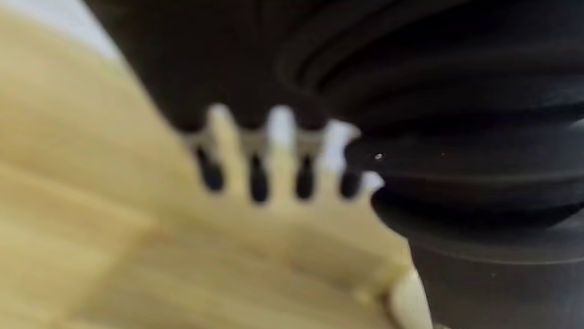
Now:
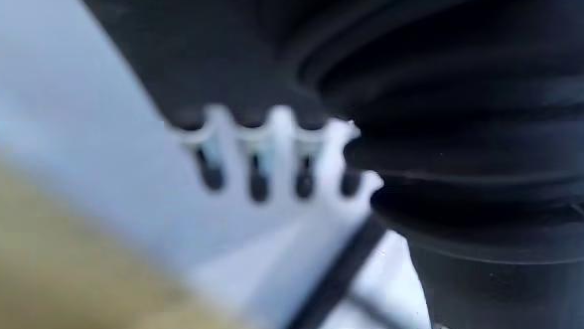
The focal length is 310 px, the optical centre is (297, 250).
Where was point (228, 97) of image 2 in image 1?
on the gripper
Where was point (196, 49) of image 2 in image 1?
on the gripper
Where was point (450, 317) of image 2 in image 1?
on the gripper
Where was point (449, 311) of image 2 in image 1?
on the gripper
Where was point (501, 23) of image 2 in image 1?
on the gripper
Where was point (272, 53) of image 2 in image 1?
on the gripper
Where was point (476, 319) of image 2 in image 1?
on the gripper
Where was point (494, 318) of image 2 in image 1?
on the gripper
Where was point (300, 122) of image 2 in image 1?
on the gripper
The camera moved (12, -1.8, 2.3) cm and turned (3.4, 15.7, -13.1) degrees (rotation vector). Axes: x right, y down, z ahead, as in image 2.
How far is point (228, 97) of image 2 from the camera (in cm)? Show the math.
Match in image 1: it moves with the camera, so can't triangulate
Depth ≈ 9.1 cm
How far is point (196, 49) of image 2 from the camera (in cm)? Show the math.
Match in image 1: it moves with the camera, so can't triangulate
Depth ≈ 7.5 cm
